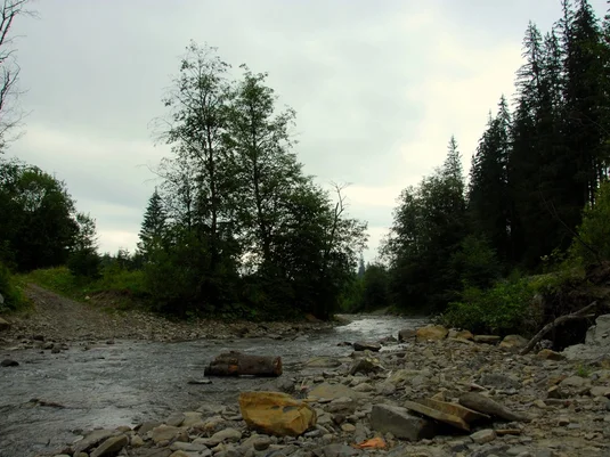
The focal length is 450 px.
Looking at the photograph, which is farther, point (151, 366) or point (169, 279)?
point (169, 279)

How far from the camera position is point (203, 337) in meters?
18.7

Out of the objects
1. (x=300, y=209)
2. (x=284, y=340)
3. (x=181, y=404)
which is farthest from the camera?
(x=300, y=209)

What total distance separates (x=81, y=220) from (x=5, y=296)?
110 ft

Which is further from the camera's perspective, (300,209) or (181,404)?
(300,209)

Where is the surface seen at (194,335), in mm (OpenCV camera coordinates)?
(-4620, 4482, 19104)

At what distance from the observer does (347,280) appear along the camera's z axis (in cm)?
3350

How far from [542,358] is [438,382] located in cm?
356

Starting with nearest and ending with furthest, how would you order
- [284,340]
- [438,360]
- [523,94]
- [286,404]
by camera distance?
[286,404]
[438,360]
[284,340]
[523,94]

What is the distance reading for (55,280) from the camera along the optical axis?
27627 mm

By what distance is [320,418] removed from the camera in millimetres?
5478

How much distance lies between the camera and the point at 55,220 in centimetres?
4115

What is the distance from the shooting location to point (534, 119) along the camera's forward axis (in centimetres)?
4548

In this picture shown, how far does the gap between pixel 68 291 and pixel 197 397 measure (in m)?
21.1

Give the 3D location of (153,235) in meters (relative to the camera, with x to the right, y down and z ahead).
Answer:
(-8.16, 0.37, 24.65)

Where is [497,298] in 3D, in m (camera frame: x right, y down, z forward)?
(6.83, 2.46, 15.95)

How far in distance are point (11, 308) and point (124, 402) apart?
42.6 ft

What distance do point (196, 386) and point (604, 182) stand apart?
513 inches

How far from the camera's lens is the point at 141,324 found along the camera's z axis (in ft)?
66.4

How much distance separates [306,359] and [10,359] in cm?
712

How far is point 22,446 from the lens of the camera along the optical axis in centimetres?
532

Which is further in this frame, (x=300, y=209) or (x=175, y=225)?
(x=300, y=209)

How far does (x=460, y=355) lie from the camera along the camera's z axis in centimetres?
1072
